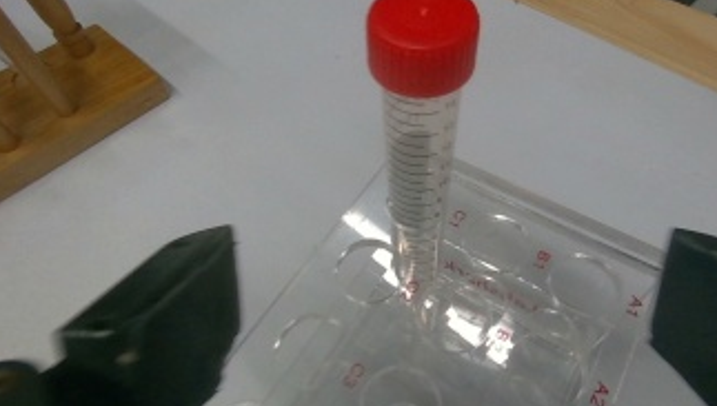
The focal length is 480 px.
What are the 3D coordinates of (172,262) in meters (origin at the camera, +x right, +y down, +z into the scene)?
(-0.028, 0.009, 0.076)

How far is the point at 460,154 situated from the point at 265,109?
105mm

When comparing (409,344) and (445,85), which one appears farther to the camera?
(409,344)

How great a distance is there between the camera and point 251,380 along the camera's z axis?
17.8 centimetres

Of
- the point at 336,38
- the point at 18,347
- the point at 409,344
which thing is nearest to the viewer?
the point at 409,344

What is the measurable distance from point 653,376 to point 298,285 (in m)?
0.139

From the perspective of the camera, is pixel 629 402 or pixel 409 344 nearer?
pixel 409 344

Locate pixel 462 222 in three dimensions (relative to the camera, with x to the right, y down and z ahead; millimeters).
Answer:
(28, 5, 127)

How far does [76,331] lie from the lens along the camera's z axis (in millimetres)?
60

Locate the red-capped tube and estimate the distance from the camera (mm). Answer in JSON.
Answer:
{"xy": [422, 147], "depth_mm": 104}

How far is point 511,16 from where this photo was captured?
0.946 ft

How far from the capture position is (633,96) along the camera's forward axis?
9.57 inches

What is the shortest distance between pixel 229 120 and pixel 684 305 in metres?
0.226

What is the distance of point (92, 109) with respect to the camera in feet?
0.811

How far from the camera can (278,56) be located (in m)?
0.284

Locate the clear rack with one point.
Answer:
(547, 400)

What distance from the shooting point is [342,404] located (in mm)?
104

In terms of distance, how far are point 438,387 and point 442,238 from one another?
3.8cm

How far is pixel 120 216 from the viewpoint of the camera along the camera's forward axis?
0.228 m
